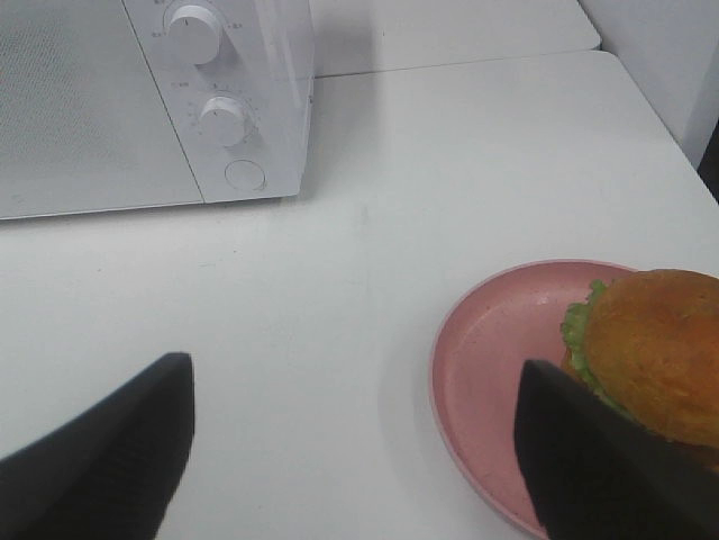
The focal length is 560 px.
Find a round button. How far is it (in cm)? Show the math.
Location: (196, 28)
Opposite edges: (167, 30), (220, 38)
Size in the image = √((220 - 167)² + (38 - 30)²) = 54 px
True size ≈ 3.6 cm
Depth = focal length × true size / size in the image = 560 × 3.6 / 54 = 37.3 cm
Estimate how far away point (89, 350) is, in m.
0.452
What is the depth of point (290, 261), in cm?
49.3
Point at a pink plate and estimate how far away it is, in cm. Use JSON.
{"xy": [502, 325], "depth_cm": 42.4}
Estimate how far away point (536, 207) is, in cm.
50.7
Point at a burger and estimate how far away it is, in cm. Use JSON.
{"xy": [643, 336], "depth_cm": 27.3}
